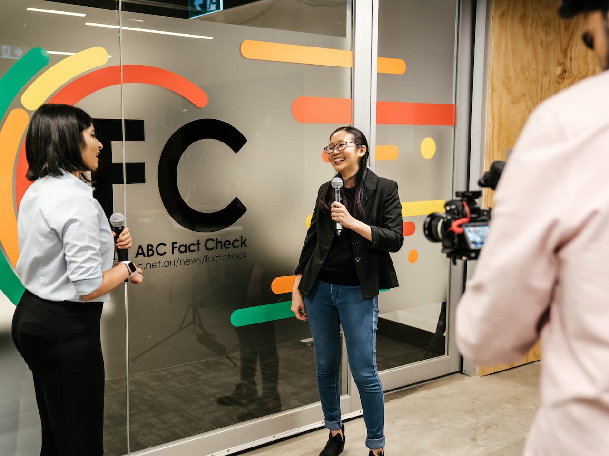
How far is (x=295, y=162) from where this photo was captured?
145 inches

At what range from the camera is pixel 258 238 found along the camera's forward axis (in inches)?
140

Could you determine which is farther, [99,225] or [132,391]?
[132,391]

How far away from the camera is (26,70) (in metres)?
2.74

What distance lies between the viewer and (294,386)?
151 inches

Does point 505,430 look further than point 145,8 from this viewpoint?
Yes

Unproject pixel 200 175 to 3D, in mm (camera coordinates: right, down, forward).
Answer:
(-557, -279, 3286)

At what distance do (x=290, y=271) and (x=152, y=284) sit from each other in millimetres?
890

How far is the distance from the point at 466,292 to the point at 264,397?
278cm

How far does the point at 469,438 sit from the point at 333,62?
8.07ft

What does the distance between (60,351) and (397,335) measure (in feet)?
8.81

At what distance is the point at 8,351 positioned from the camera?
2.78 m

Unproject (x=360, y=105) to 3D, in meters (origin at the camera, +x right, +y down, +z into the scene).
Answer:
(0.36, -0.79, 3.93)

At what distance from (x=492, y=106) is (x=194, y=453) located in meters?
3.22

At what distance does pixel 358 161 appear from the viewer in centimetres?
330

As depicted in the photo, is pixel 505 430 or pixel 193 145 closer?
pixel 193 145

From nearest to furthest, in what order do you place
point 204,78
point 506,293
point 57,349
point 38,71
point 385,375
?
point 506,293, point 57,349, point 38,71, point 204,78, point 385,375

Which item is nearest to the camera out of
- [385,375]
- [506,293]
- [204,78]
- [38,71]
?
[506,293]

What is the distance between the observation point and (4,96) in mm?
2697

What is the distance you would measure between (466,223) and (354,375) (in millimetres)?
1961

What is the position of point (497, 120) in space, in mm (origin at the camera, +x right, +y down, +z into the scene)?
(1484, -823, 4669)

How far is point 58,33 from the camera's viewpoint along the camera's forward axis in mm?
2799

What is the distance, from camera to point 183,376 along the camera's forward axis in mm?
3331
